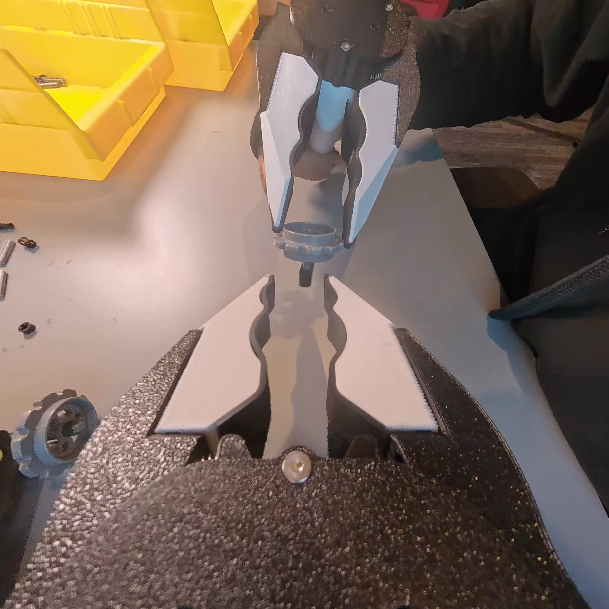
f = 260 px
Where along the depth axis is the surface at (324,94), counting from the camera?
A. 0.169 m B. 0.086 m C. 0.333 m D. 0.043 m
A

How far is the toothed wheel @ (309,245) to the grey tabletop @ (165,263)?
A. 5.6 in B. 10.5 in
A

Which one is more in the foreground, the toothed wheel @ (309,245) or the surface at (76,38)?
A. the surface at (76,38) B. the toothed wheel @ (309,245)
B

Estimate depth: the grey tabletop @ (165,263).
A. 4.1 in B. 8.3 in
B

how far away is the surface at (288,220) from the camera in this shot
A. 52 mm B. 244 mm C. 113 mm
B

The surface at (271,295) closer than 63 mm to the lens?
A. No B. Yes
A

